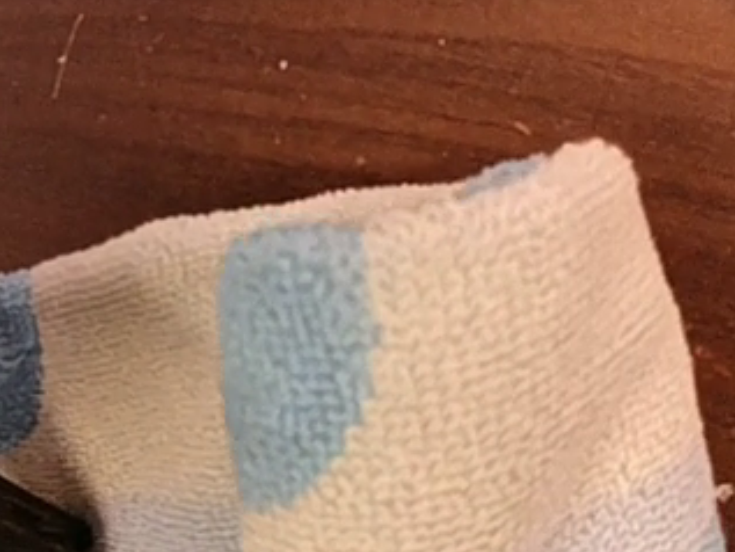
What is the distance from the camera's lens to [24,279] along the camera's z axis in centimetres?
11.9

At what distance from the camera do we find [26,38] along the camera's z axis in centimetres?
14.7

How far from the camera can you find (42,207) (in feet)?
0.456

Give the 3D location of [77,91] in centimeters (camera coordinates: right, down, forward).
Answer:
(-5.5, -3.6, 14.2)

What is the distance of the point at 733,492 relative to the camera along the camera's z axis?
4.24 inches

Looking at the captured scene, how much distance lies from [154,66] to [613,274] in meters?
0.092

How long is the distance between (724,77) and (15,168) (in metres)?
0.129

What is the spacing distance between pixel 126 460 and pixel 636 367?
7.6 cm

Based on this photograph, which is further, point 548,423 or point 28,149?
point 28,149

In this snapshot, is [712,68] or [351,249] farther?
[712,68]

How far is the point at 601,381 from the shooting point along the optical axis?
8.9 centimetres

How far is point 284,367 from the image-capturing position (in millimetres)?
78

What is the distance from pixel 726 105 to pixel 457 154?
0.045m

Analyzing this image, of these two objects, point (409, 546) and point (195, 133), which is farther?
point (195, 133)

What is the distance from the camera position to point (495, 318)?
79 mm

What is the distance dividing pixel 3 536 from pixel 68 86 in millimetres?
87

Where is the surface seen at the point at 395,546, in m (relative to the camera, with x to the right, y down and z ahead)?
(0.003, 0.028, 0.078)

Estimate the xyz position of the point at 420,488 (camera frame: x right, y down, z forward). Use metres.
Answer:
(0.006, 0.021, 0.078)

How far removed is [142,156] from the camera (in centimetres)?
13.6

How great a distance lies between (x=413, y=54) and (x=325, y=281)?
0.065 m

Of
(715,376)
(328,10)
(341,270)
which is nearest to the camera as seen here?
(341,270)

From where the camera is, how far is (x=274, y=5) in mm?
136

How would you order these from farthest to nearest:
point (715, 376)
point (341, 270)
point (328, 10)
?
point (328, 10)
point (715, 376)
point (341, 270)
